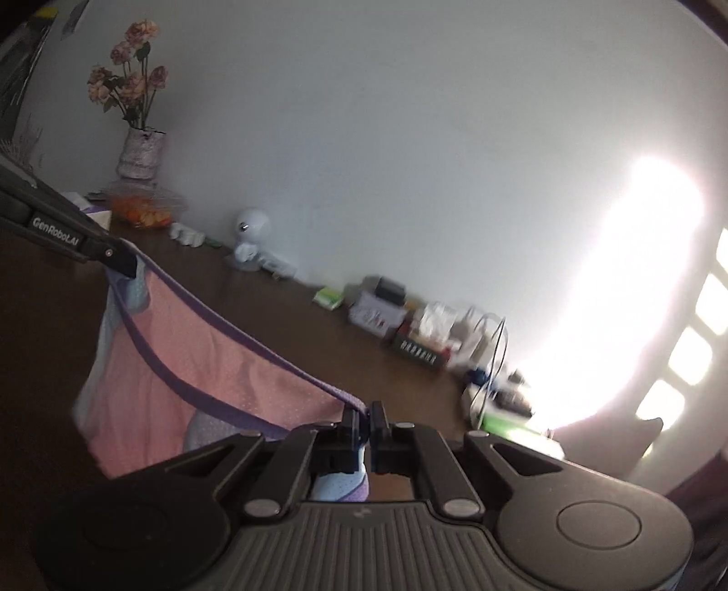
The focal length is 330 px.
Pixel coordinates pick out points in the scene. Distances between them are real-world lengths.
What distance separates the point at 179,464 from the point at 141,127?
1035mm

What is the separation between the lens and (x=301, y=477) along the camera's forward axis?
2.64 inches

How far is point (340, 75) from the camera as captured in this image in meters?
0.608

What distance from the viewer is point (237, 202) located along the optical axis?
0.770 metres

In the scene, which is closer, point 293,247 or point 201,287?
point 201,287

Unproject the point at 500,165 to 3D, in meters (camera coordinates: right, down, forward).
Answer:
(0.278, -0.327, 0.581)

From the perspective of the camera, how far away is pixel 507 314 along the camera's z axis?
2.170ft

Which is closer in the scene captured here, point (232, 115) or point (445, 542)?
point (445, 542)

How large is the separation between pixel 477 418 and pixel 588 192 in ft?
1.664

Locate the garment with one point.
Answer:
(182, 378)

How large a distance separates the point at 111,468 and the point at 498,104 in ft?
2.686

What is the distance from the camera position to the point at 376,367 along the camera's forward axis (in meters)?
0.549

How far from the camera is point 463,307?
68.8 cm

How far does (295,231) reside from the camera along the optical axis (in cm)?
75.0

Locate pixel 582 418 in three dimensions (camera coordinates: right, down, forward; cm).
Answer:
(52.4, 21.4, 65.7)

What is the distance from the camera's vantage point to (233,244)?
802 millimetres

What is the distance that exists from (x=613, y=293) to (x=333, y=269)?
62.6 centimetres

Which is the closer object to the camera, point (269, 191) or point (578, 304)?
point (578, 304)
